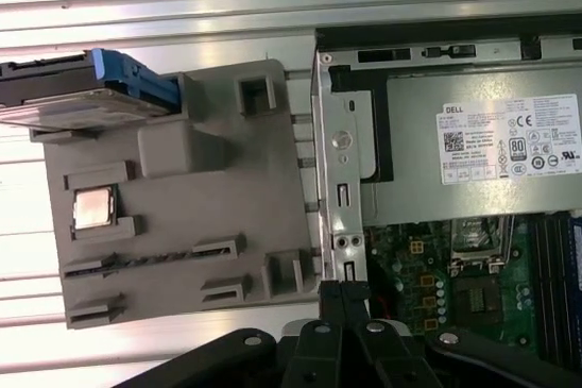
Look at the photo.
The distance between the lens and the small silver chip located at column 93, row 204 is 36 cm.
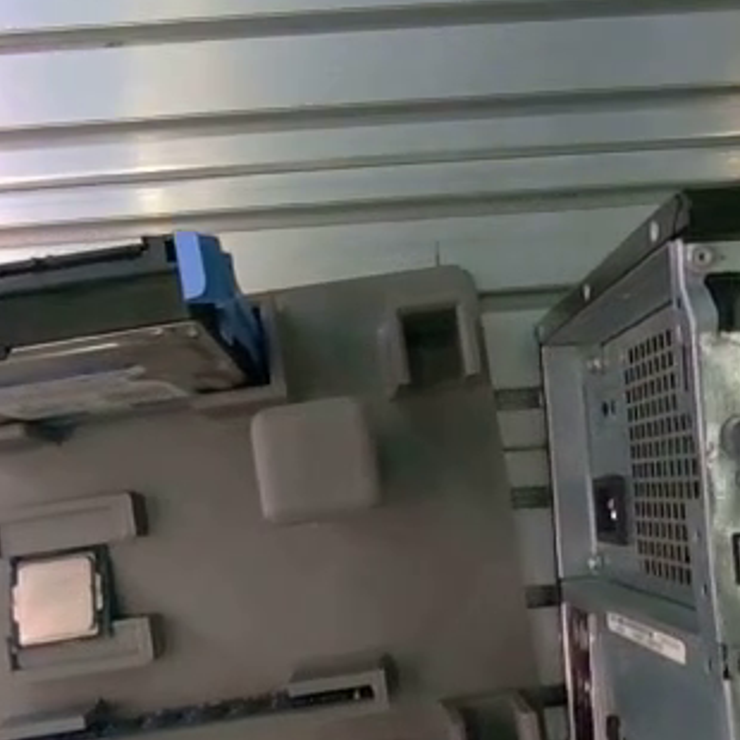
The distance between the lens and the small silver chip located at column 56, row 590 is 36 cm.
